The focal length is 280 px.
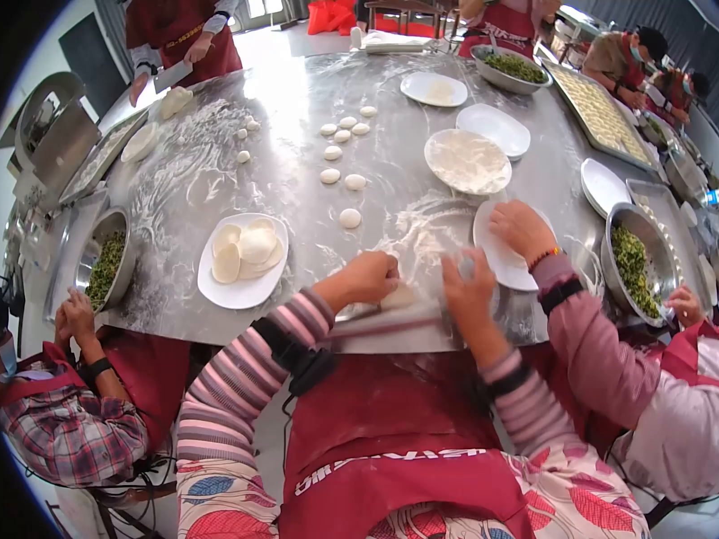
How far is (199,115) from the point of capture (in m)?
0.712

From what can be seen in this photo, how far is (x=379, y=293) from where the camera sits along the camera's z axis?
355 mm

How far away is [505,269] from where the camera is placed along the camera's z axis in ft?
1.391

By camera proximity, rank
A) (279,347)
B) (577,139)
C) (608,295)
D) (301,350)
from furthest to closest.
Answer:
(577,139)
(608,295)
(301,350)
(279,347)

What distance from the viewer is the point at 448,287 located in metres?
0.338

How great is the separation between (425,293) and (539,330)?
22.2 cm

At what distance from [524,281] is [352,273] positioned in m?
0.300

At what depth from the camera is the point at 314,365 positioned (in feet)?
1.045

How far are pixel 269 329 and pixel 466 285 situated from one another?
23.8 centimetres

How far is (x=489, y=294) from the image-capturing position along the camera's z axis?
31.9cm

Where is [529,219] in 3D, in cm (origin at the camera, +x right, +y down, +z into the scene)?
(26.4, -8.0, 36.9)

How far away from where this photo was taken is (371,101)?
0.644 meters

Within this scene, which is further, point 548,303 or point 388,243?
point 388,243

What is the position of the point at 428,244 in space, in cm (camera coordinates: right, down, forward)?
(11.9, -4.4, 46.7)

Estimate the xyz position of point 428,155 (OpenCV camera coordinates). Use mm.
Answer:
(127, -217, 481)

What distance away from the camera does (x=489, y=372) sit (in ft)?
1.069

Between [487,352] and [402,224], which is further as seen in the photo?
[402,224]

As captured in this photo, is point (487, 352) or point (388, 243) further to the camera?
point (388, 243)

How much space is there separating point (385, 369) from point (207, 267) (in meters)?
0.385

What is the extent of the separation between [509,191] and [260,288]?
53.1cm

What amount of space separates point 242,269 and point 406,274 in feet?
0.936

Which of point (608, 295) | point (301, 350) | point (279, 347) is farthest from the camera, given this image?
point (608, 295)

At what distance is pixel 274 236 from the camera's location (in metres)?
0.476
